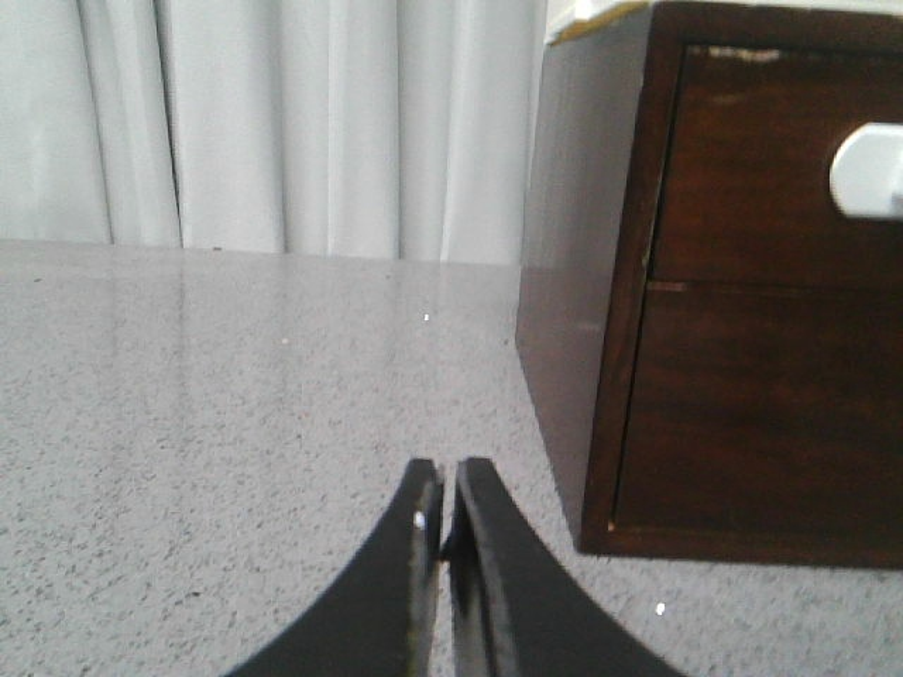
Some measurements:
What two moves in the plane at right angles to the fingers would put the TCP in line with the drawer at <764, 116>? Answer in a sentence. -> Depth aside, aligning with the drawer at <764, 116> needs a move of 0.109 meters right and 0.050 meters up.
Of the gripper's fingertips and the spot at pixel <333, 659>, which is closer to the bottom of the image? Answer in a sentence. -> The spot at pixel <333, 659> is closer to the bottom edge than the gripper's fingertips.
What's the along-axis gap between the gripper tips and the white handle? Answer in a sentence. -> Looking down the gripper's axis, the fingertips are behind the white handle by 0.142 meters.
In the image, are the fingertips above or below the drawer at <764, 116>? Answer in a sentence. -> In the image, the fingertips are below the drawer at <764, 116>.
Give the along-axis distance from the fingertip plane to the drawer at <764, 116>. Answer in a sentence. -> Moving straight along its axis, the tool tip reaches the level of the drawer at <764, 116> after 0.148 meters.
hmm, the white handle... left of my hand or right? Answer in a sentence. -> In this image, the white handle sits on the gripper's right.
